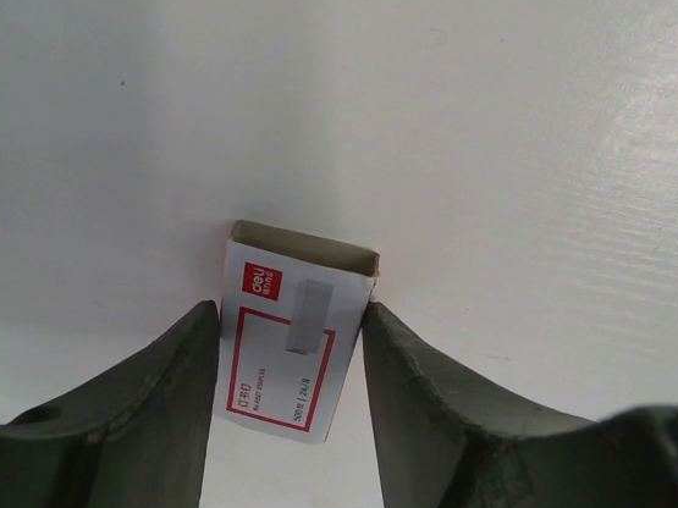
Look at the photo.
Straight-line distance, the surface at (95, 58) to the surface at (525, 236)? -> The surface at (95, 58) and the surface at (525, 236) are 11.3 cm apart.
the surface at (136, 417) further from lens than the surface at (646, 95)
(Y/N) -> N
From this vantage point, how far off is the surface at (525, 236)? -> The surface at (525, 236) appears at a camera distance of 13.6 cm.
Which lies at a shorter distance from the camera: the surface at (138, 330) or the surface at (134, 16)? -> Of the surface at (138, 330) and the surface at (134, 16), nearest the camera position is the surface at (134, 16).
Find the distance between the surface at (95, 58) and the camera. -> The estimated depth of the surface at (95, 58) from the camera is 12.0 cm.
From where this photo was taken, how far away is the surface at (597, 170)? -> The distance from the camera to the surface at (597, 170) is 12.5 cm.
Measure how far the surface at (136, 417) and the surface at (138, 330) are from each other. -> The direct distance between the surface at (136, 417) and the surface at (138, 330) works out to 10.4 cm.
